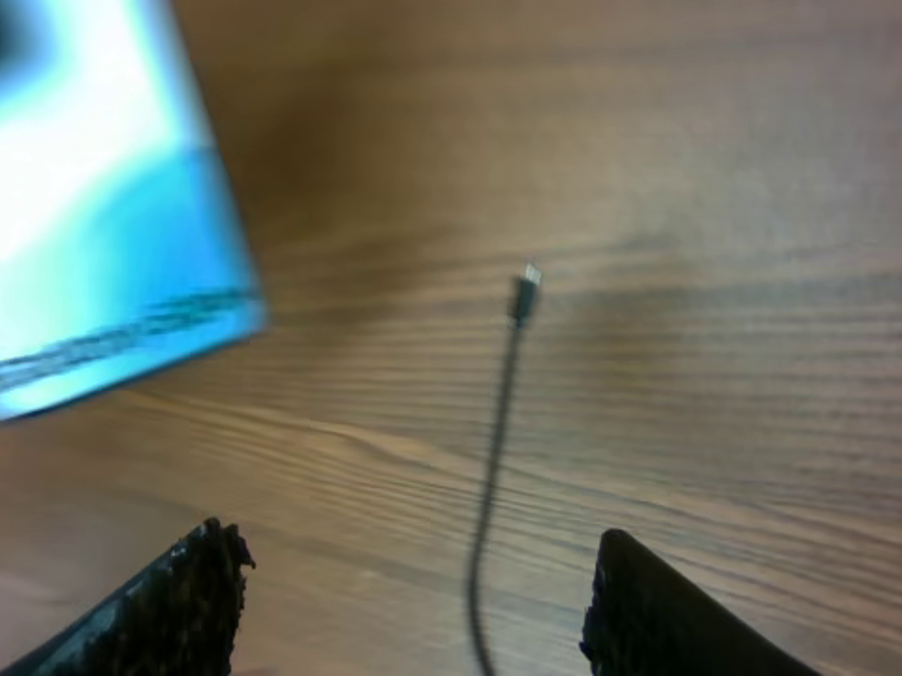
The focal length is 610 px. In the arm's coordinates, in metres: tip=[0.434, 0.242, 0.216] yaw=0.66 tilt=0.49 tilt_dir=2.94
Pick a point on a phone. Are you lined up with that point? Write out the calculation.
Phone: pixel (36, 203)
Spot straight below the gripper: (576, 381)
Gap right in the image ≈ -0.106 m
Gap up in the image ≈ 0.062 m
Image right, in the arm's axes = (cos(yaw), sin(yaw)) = (cos(0.66), sin(0.66)) = (0.790, 0.613)
Image up, in the arm's axes = (-sin(yaw), cos(yaw)) = (-0.613, 0.790)
Move = gap right × image right + gap up × image up = -0.106 × (0.790, 0.613) + 0.062 × (-0.613, 0.790) = (-0.122, -0.016) m
New position = tip + move = (0.434, 0.242) + (-0.122, -0.016) = (0.312, 0.226) m
Length of the move = √((-0.122)² + (-0.016)²) = 0.123 m
Lined up (within 0.02 m)? 0.123 ≥ 0.02, so no
